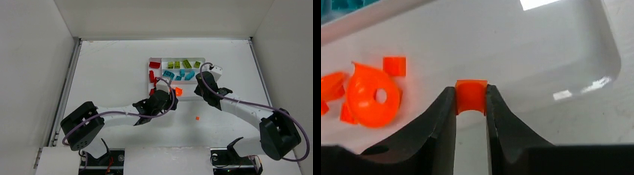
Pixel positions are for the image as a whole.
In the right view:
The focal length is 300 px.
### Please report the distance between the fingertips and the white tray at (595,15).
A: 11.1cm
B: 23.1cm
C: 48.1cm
A: 11.1cm

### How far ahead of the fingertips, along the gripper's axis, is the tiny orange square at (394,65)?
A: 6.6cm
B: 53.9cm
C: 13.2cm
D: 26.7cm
A: 6.6cm

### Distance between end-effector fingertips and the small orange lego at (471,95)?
0.3cm

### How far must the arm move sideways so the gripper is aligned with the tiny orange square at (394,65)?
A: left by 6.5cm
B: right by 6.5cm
A: left by 6.5cm

